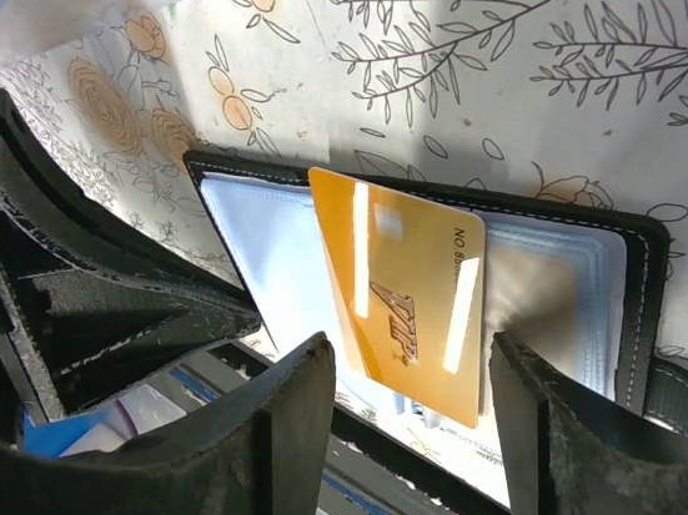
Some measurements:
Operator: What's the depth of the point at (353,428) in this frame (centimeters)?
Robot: 27.1 cm
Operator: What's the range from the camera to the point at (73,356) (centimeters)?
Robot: 19.6 cm
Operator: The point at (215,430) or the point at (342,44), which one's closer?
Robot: the point at (215,430)
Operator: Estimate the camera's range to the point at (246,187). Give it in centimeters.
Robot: 18.4 cm
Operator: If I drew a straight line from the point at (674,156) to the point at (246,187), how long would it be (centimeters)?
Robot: 12.9 cm
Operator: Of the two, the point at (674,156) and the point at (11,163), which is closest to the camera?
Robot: the point at (674,156)
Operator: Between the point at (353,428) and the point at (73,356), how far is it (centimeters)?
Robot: 13.3 cm
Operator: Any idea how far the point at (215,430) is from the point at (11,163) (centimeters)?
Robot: 11.4 cm
